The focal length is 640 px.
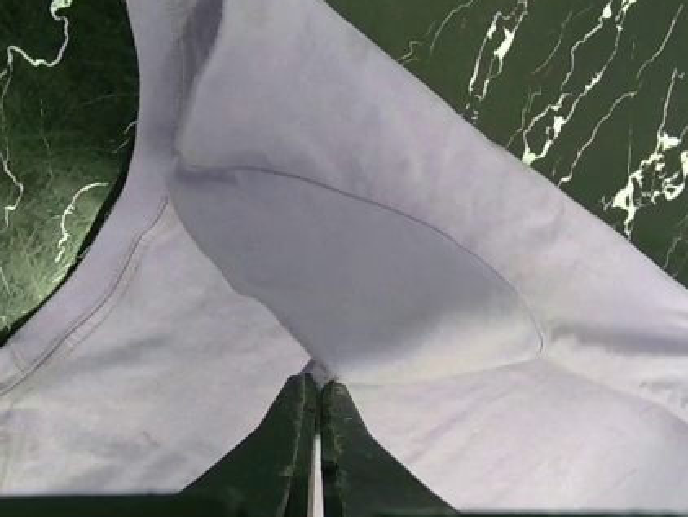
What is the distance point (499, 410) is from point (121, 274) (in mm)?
279

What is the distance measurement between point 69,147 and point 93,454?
14.5cm

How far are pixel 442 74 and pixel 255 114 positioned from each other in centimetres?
11.3

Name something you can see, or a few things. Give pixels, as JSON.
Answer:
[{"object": "cloth", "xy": [424, 242]}]

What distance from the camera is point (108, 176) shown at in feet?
0.91

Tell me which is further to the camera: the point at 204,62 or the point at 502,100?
the point at 502,100

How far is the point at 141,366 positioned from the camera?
30.1cm

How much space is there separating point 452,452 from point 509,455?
5.7 cm

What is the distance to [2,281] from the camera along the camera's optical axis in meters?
0.27

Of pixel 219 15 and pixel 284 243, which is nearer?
pixel 284 243

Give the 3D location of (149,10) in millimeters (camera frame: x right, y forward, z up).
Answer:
(-80, 265, 101)

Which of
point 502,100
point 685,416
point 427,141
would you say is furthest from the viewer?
point 685,416

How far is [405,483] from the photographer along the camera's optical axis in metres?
0.08

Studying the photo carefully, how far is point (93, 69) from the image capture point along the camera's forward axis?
262mm

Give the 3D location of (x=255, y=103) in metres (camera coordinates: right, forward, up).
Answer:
(-0.040, 0.288, 0.068)

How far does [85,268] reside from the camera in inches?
10.92

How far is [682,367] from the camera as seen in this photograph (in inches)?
19.65

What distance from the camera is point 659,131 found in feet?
1.46
